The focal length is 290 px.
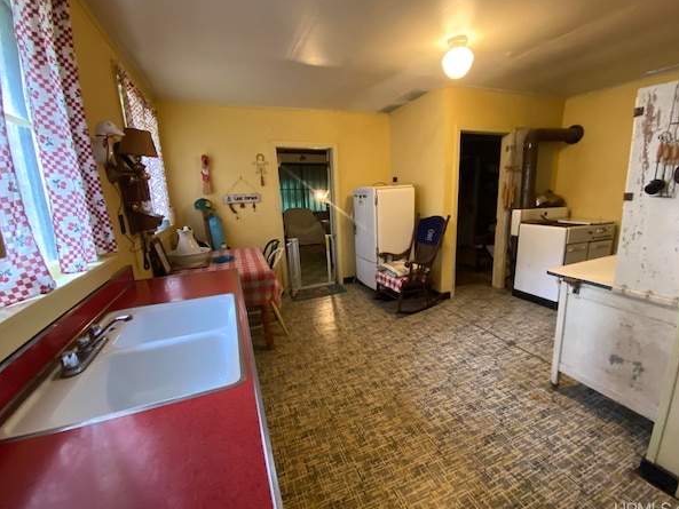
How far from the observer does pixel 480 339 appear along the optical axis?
99.6 inches

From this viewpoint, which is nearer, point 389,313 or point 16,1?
point 16,1

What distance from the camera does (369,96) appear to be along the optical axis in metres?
3.30

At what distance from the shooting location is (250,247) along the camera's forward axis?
11.8 feet

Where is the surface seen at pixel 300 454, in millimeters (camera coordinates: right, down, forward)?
(-201, 1050, 1513)

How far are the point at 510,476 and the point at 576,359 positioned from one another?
860 millimetres

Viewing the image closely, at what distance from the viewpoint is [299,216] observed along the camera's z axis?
7.16 metres

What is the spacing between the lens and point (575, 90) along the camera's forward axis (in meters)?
3.33

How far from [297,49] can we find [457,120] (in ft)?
6.12

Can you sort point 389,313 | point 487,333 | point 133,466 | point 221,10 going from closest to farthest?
point 133,466 < point 221,10 < point 487,333 < point 389,313

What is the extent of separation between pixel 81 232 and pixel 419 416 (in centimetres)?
197

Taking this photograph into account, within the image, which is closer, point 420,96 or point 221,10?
point 221,10

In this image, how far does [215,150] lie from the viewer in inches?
136

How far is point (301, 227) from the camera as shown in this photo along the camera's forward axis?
7.11m

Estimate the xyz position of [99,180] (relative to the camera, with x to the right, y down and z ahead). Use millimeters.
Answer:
(-1145, -355, 1398)

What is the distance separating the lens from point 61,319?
1.03 metres

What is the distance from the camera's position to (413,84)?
2.95m

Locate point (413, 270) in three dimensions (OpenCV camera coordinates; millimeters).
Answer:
(841, 181, 3194)

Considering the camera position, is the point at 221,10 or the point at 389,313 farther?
the point at 389,313

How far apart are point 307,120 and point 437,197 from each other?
1943 millimetres

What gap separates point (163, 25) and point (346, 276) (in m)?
3.30

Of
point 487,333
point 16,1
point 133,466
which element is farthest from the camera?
point 487,333

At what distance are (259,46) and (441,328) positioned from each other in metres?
2.82
